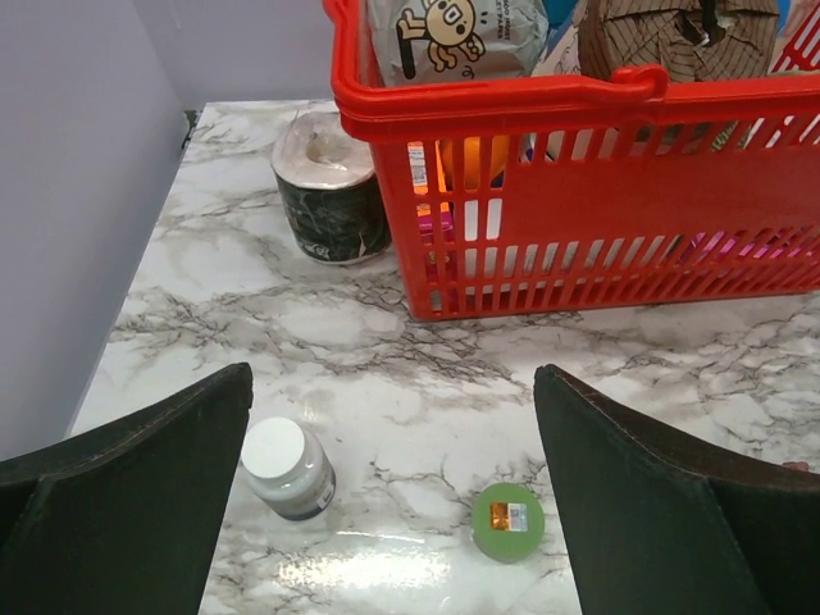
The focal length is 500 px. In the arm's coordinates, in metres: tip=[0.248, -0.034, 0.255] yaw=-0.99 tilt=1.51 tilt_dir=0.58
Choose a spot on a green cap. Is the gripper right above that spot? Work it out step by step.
Green cap: pixel (508, 522)
Where the gripper would land: (416, 550)
Error right in the picture: about 0.062 m
Error up in the picture: about 0.013 m
Picture right, in the arm's axes = (cos(yaw), sin(yaw)) = (cos(-0.99), sin(-0.99)) = (0.549, -0.836)
Picture up, in the arm's axes = (-sin(yaw), cos(yaw)) = (0.836, 0.549)
Move = error right * picture right + error up * picture up = 0.062 * (0.549, -0.836) + 0.013 * (0.836, 0.549) = (0.045, -0.045) m
Goal = tip + move = (0.248, -0.034) + (0.045, -0.045) = (0.293, -0.079) m
Length of the move = sqrt(0.045^2 + (-0.045)^2) = 0.064 m
Lined up (within 0.02 m)? 0.064 >= 0.02, so no
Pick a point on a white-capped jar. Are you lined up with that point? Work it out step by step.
White-capped jar: pixel (288, 468)
Where the gripper would land: (416, 550)
Error right in the picture: about -0.072 m
Error up in the picture: about 0.027 m
Picture right, in the arm's axes = (cos(yaw), sin(yaw)) = (cos(-0.99), sin(-0.99)) = (0.549, -0.836)
Picture up, in the arm's axes = (-sin(yaw), cos(yaw)) = (0.836, 0.549)
Move = error right * picture right + error up * picture up = -0.072 * (0.549, -0.836) + 0.027 * (0.836, 0.549) = (-0.017, 0.075) m
Goal = tip + move = (0.248, -0.034) + (-0.017, 0.075) = (0.231, 0.041) m
Length of the move = sqrt((-0.017)^2 + 0.075^2) = 0.077 m
Lined up (within 0.02 m)? 0.077 >= 0.02, so no
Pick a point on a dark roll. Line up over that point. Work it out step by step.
Dark roll: pixel (326, 186)
Where the gripper would land: (416, 550)
Error right in the picture: about -0.070 m
Error up in the picture: about 0.253 m
Picture right, in the arm's axes = (cos(yaw), sin(yaw)) = (cos(-0.99), sin(-0.99)) = (0.549, -0.836)
Picture up, in the arm's axes = (-sin(yaw), cos(yaw)) = (0.836, 0.549)
Move = error right * picture right + error up * picture up = -0.070 * (0.549, -0.836) + 0.253 * (0.836, 0.549) = (0.173, 0.197) m
Goal = tip + move = (0.248, -0.034) + (0.173, 0.197) = (0.421, 0.163) m
Length of the move = sqrt(0.173^2 + 0.197^2) = 0.262 m
Lined up before the move (within 0.02 m)? 0.262 >= 0.02, so no
